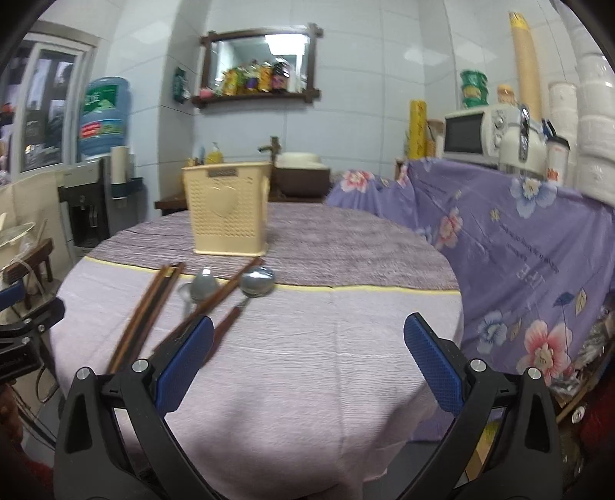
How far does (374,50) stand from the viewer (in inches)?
41.78

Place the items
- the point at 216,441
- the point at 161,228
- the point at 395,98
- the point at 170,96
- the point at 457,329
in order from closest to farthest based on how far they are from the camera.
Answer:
the point at 216,441 < the point at 457,329 < the point at 161,228 < the point at 170,96 < the point at 395,98

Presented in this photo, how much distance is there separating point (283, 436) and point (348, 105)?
1.491 m

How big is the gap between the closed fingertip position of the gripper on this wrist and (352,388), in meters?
0.087

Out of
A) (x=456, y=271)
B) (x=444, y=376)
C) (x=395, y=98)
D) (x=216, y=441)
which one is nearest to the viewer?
(x=444, y=376)

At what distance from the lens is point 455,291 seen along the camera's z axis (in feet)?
0.963

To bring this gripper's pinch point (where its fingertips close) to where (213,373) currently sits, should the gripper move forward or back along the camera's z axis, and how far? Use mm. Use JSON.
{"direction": "forward", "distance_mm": 38}

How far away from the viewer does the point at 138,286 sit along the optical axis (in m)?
0.278

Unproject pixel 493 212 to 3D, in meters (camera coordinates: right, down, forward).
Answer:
(0.545, -0.105, 0.533)

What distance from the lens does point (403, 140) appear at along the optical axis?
129.7cm

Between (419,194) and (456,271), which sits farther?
(419,194)

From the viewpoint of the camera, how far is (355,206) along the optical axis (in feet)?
2.997

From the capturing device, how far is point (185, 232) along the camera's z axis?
499mm

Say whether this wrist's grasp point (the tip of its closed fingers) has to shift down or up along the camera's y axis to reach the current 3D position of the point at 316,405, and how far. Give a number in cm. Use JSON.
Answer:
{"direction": "down", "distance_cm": 7.8}

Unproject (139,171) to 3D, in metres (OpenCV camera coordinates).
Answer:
(-0.857, -0.389, 0.931)

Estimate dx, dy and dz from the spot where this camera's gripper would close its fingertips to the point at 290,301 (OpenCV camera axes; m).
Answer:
(-0.022, 0.027, 0.149)

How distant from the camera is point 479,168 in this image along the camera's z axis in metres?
0.615

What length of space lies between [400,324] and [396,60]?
161.4cm

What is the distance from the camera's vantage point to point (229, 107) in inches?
47.11

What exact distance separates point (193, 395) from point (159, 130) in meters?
1.191

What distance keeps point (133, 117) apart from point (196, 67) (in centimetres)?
56.5

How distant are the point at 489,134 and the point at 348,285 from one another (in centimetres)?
80.4

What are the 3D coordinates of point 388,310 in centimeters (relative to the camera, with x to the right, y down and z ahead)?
(9.3, 7.2, 25.7)

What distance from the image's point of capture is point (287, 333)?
0.223m

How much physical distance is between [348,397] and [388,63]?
1668 mm

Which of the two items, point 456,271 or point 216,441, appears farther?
point 456,271

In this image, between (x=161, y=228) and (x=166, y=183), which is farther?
(x=166, y=183)
